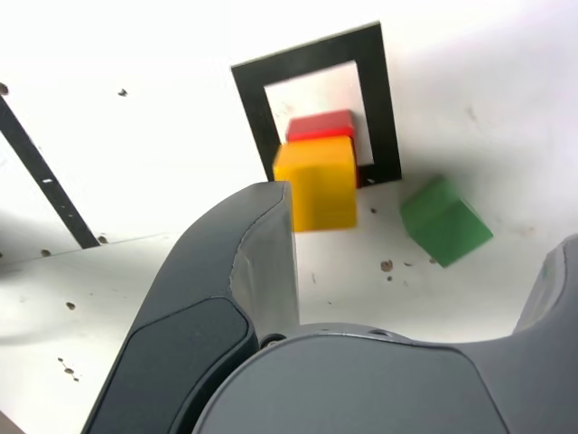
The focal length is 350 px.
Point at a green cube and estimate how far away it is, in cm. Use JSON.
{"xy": [446, 219], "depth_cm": 22.8}
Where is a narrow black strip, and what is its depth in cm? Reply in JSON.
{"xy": [40, 176], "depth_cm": 28.8}
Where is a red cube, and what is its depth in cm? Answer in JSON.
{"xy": [321, 126], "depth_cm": 21.5}
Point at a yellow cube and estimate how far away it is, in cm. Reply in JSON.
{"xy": [317, 183], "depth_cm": 17.9}
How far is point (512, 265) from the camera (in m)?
0.289
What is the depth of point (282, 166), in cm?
17.9
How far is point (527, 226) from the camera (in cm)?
27.0
